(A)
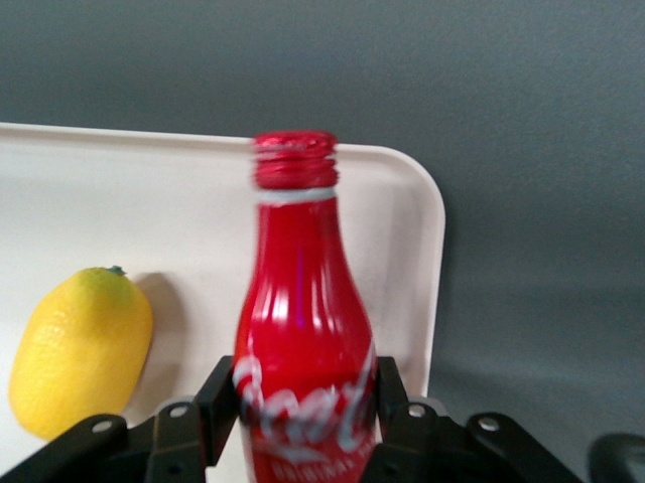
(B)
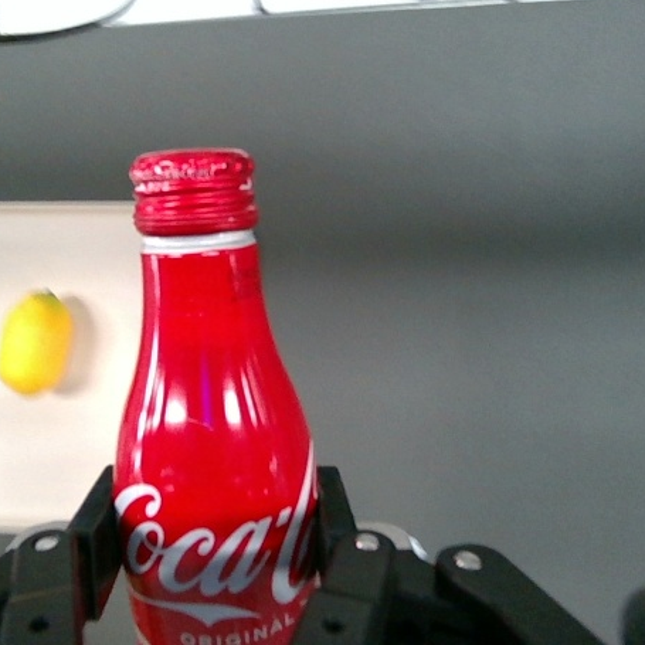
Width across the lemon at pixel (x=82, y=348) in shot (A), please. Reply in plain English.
Side to side, the width of the lemon at pixel (x=82, y=348) in shot (A) is about 53 millimeters.
